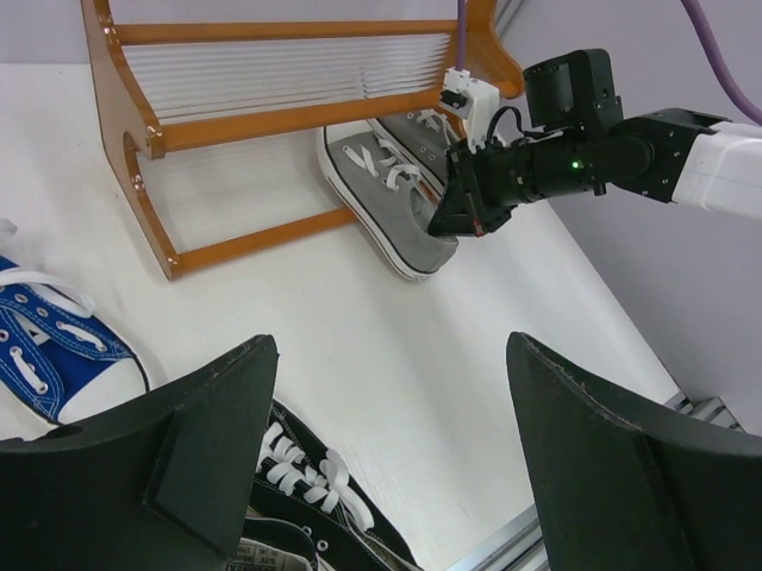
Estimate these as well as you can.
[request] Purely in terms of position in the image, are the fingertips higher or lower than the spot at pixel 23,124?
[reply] Lower
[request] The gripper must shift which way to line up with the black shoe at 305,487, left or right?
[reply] Left
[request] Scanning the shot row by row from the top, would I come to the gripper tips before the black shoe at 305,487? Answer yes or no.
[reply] Yes
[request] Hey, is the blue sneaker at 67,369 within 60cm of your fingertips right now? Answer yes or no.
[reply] Yes
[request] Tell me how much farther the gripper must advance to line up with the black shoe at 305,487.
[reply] 3.2cm
